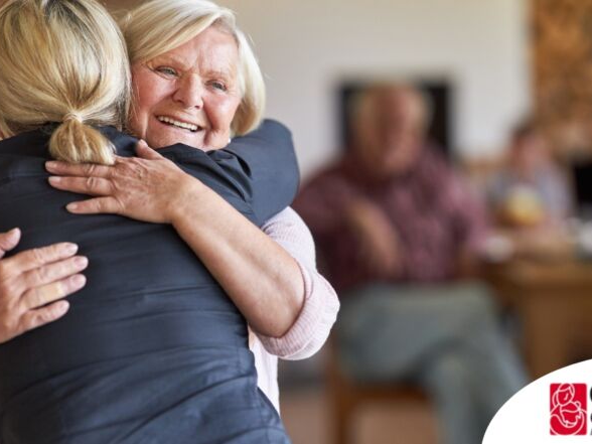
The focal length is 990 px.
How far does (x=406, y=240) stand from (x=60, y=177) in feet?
8.18

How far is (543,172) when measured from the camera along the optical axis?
489cm

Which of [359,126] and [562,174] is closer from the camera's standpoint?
[359,126]

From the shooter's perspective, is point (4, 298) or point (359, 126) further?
point (359, 126)

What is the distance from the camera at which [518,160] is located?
4813 mm

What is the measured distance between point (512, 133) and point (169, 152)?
4055 mm

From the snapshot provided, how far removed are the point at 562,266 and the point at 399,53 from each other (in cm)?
285

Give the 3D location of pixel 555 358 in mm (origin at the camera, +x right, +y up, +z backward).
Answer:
(870, -459, -3328)

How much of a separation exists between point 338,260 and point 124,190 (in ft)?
7.95

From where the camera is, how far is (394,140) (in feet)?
11.2

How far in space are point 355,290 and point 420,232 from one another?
0.31 metres

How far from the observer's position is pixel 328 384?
3392mm

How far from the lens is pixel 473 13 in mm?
6134

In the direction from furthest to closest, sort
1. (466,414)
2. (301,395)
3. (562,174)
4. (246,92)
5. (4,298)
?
(562,174) → (301,395) → (466,414) → (246,92) → (4,298)

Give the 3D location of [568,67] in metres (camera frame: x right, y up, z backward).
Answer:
(1.74, 0.98, -6.34)

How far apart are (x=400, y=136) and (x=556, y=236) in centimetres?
85

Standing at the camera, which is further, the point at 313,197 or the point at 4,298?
the point at 313,197

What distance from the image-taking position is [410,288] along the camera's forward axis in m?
3.33

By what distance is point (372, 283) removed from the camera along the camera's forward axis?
3.31 meters

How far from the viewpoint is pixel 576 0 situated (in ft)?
20.9

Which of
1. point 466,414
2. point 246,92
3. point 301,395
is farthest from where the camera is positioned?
point 301,395

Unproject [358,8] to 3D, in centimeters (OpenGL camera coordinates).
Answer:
(38, 130, -599)

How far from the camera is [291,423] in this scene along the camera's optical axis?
429 cm
